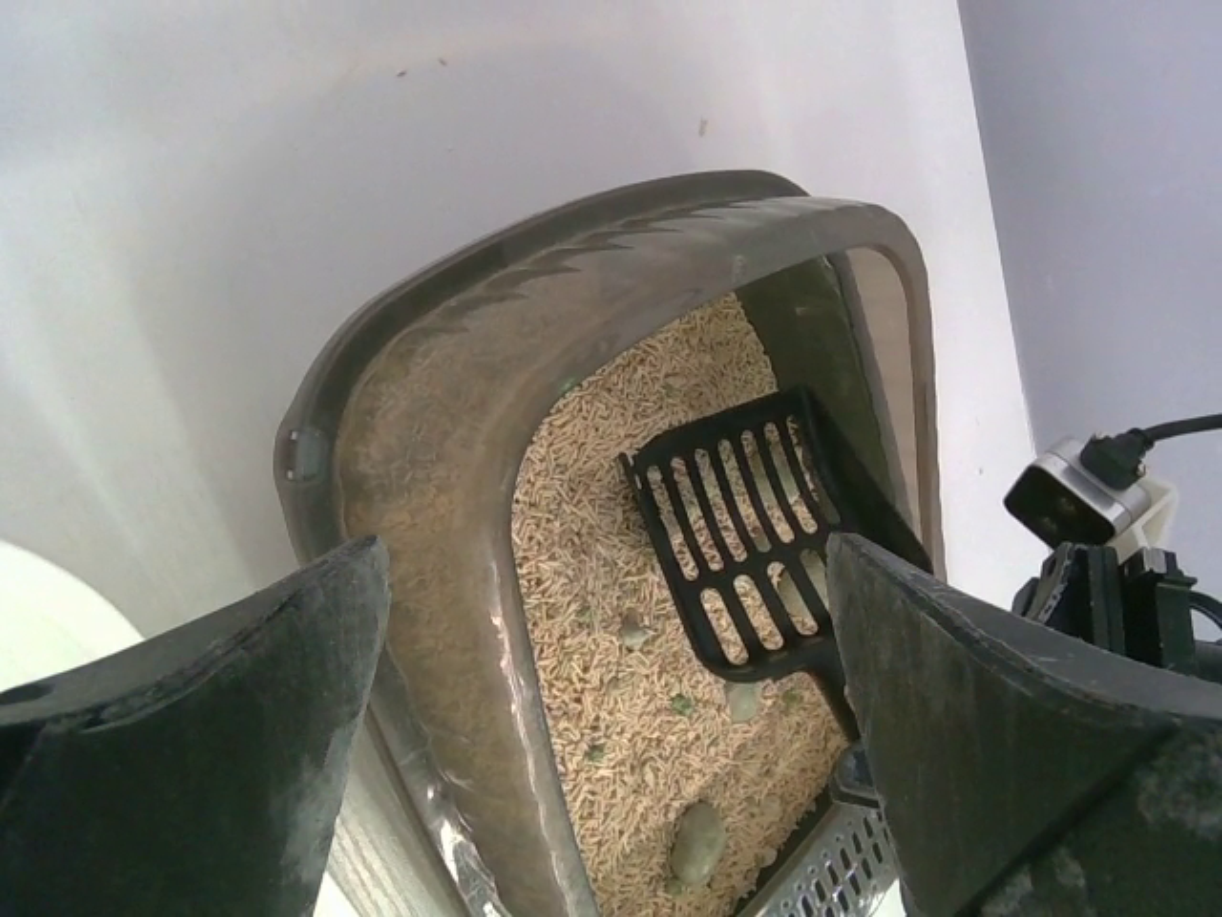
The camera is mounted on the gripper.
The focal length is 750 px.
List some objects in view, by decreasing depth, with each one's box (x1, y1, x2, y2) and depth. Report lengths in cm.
1. beige litter clump: [512, 296, 844, 917]; 32.0 cm
2. gray plastic litter box: [275, 172, 943, 917]; 19.0 cm

